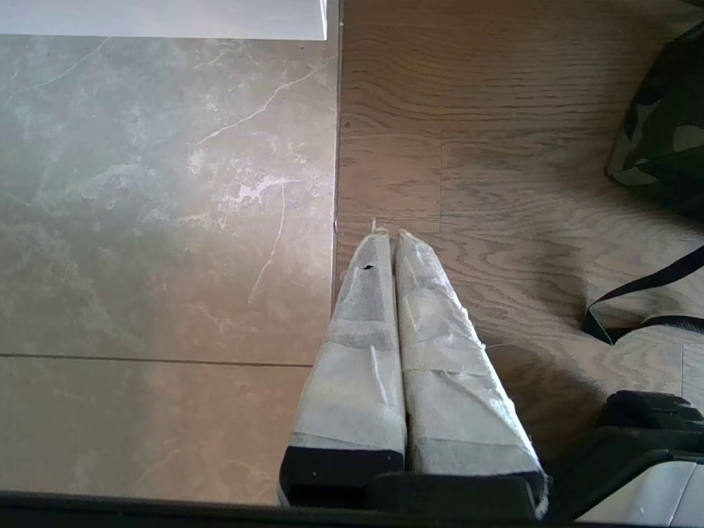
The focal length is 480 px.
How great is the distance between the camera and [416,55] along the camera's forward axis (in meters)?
0.591

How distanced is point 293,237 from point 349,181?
9.7cm

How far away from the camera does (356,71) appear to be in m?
0.589

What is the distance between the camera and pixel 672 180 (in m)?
0.503

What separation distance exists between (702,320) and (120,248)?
70.9 cm

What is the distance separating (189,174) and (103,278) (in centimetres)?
16.1

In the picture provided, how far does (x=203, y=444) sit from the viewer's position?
1.836 feet

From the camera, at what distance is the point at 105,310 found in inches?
22.17

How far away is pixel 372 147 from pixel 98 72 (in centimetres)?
34.8

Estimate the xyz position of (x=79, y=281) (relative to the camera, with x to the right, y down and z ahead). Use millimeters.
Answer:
(-324, 21, 564)

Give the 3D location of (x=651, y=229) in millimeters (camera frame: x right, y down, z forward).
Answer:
(369, -43, 584)

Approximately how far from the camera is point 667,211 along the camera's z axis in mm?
585

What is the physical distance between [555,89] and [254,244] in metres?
0.415

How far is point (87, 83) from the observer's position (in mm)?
578

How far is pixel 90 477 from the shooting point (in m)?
0.558

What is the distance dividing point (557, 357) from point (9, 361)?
2.175 ft

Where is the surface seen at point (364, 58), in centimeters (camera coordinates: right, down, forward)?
(1.7, -25.3, 59.0)

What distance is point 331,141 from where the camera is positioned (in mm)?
585
